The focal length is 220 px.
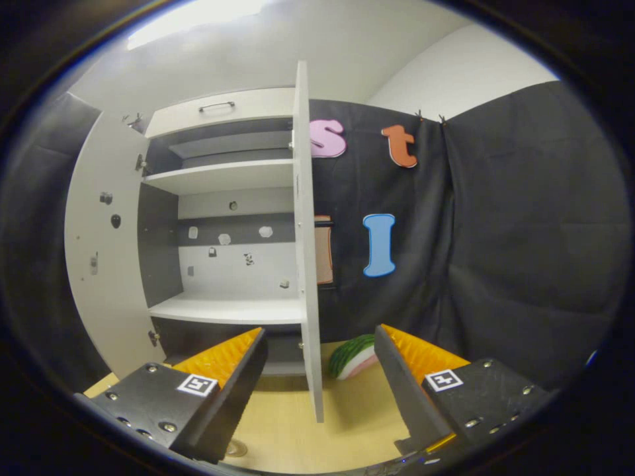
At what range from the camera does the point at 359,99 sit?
2490 mm

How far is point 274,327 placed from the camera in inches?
29.94

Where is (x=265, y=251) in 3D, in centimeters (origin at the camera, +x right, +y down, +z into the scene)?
(-19.7, 5.8, 78.4)

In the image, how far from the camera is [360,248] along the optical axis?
0.92 metres

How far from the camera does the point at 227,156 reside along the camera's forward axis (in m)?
0.73

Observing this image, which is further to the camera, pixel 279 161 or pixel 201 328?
pixel 201 328

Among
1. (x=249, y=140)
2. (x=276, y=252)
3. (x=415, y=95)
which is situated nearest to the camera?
(x=249, y=140)

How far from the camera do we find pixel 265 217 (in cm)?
78.5

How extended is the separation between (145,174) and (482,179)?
54.87 inches

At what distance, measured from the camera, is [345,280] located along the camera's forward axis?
2.982 feet

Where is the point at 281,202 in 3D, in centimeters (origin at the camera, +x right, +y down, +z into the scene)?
(-13.8, -15.4, 79.4)

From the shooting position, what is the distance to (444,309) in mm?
981

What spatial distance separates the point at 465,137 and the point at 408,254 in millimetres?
845

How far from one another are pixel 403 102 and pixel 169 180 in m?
2.19

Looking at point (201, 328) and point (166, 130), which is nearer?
point (166, 130)

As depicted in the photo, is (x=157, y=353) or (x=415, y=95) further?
(x=415, y=95)

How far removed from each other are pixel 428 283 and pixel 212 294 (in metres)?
1.03

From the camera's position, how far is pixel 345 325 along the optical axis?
2.989 feet

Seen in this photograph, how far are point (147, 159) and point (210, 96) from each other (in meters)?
0.30

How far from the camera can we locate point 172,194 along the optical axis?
655 millimetres

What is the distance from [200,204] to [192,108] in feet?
1.40

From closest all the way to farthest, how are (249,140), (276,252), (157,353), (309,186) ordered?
(309,186) < (157,353) < (249,140) < (276,252)

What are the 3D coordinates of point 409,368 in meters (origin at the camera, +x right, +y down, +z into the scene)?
(0.048, 0.076, 0.083)
